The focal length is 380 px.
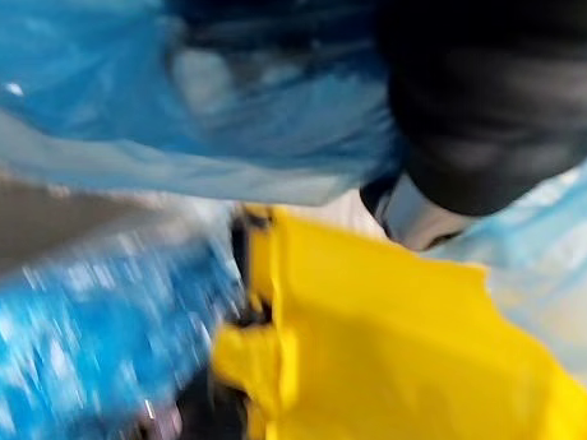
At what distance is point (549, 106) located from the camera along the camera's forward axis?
55 mm

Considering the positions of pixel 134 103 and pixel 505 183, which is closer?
pixel 505 183

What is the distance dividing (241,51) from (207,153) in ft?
0.126

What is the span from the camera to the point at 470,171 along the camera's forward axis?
7.0 cm

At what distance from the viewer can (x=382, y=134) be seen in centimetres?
10.0

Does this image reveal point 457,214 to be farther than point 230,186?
No

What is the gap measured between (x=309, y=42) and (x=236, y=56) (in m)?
0.025

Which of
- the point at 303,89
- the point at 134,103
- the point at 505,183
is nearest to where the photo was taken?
the point at 505,183

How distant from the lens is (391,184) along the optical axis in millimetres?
104

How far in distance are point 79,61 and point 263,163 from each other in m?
0.071

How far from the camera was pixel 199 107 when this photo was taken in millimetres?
123

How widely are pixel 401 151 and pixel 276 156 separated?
39mm

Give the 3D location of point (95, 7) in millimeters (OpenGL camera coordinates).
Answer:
(-63, 69, -131)

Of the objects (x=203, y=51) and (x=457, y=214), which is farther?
(x=203, y=51)

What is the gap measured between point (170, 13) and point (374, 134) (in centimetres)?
7.0

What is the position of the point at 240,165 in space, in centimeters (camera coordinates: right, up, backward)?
(-1.7, 1.8, -12.9)

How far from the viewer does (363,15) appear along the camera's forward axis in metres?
0.079

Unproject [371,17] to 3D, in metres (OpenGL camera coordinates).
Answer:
(0.016, 0.042, -0.077)

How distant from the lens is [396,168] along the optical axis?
10.2 centimetres

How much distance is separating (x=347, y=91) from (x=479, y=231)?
0.284ft

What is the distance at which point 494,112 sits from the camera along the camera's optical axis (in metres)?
0.059

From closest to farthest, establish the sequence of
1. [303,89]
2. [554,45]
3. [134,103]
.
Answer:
1. [554,45]
2. [303,89]
3. [134,103]

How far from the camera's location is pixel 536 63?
52 millimetres
